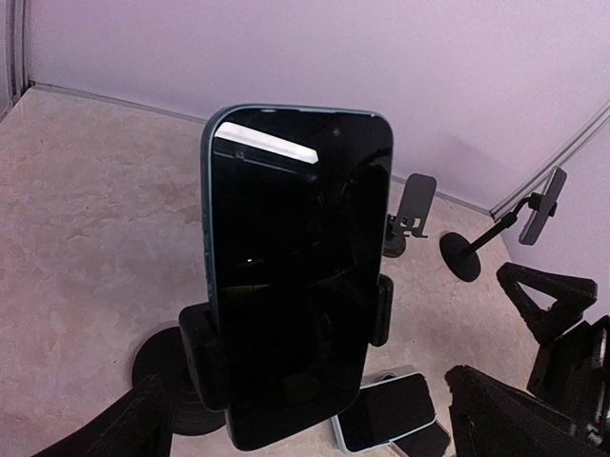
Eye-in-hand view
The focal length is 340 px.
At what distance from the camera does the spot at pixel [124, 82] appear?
47.2cm, roughly.
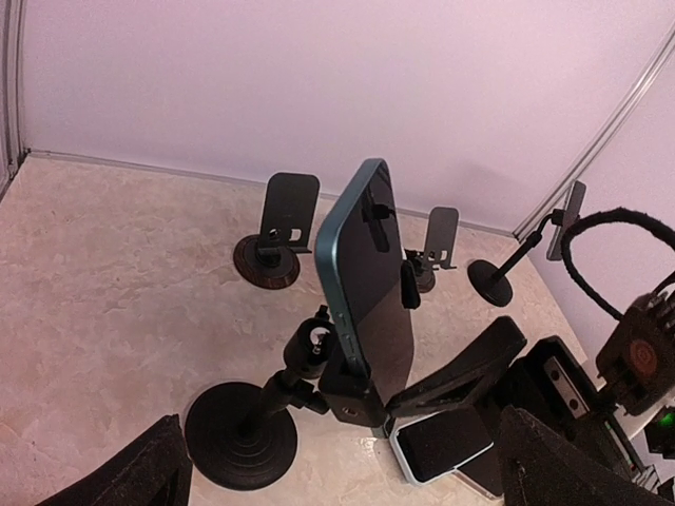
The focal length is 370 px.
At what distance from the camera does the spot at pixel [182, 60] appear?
44.5cm, roughly.
